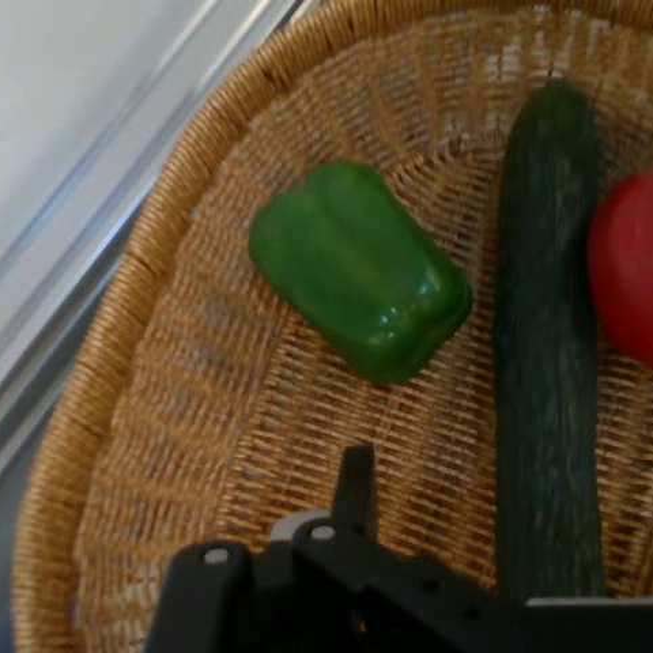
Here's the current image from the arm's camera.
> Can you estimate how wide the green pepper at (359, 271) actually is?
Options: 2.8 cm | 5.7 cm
5.7 cm
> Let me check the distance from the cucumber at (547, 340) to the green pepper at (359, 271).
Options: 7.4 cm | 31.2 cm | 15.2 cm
7.4 cm
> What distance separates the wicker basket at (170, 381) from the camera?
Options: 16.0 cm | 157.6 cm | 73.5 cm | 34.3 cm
34.3 cm
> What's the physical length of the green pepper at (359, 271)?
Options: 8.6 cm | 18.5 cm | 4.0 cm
8.6 cm
